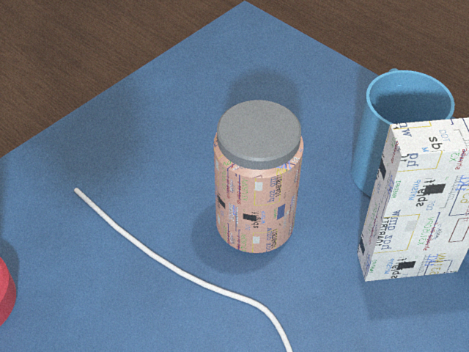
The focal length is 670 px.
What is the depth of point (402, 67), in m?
1.798
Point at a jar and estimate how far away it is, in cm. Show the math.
Location: (257, 174)
Endpoints: (215, 176), (299, 176)
Apparent span = 299 - 215 = 84 px
Real span: about 7.5 cm
Depth = focal length * real span / apparent span = 670 * 7.5 / 84 = 59.8 cm
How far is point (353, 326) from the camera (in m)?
0.605
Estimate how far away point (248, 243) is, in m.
0.638
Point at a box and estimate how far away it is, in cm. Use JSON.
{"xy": [418, 202], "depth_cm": 54.6}
